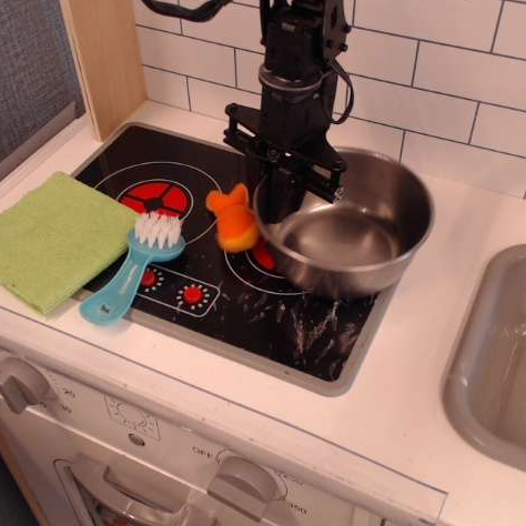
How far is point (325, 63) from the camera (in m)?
0.413
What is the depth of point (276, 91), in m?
0.428
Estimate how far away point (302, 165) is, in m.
0.453
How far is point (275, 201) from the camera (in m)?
0.470
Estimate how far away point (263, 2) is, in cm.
40.0
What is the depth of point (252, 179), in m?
0.476
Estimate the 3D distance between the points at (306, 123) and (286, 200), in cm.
5.4
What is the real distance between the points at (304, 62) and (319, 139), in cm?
6.3
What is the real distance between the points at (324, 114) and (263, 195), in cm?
7.7
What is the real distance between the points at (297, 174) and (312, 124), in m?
0.035
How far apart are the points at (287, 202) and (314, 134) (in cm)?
4.9
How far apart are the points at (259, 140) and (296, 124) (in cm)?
3.9
